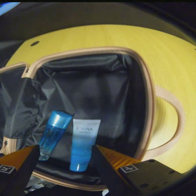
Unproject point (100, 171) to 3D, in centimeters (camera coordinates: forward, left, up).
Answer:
(9.8, -1.4, -10.2)

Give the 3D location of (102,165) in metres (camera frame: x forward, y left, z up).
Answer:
(0.100, -0.014, -0.091)

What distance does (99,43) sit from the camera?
333 mm

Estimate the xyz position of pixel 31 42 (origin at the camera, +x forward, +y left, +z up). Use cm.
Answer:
(41.6, 33.3, 40.4)

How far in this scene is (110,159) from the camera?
3.85 inches

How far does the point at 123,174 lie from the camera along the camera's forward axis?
6.2 cm

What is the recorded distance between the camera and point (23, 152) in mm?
85

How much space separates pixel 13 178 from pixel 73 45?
0.457m

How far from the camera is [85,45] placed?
1.146 feet

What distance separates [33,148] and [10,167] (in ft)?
0.214

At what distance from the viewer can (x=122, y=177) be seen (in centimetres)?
6.0

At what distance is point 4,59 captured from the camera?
0.353m

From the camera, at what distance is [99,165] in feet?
0.359

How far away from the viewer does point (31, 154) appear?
0.293ft
